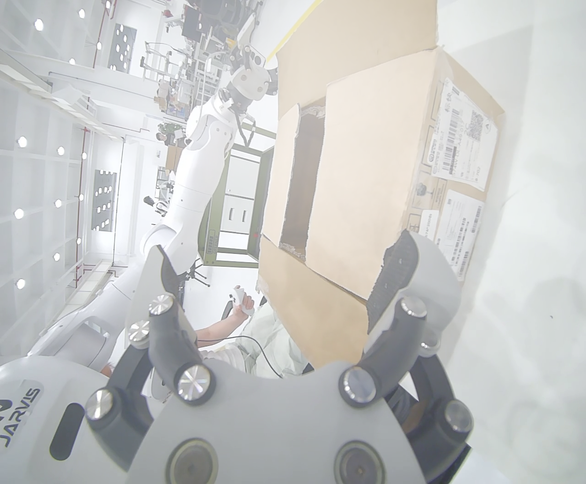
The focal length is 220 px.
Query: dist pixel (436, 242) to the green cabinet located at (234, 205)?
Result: 1.93 metres.
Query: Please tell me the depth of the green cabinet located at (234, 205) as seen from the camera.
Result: 2.02 metres.
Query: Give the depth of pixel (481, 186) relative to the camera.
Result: 0.24 metres.
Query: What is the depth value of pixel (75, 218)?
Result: 5.86 metres.
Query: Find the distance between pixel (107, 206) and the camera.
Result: 6.10 metres.
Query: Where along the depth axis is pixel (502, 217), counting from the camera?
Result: 0.24 metres.
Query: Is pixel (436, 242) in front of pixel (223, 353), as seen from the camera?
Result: Yes.
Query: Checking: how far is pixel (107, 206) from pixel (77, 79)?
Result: 3.22 metres.
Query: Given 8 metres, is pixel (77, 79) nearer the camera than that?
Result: Yes.
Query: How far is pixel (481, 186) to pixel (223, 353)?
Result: 0.96 metres.
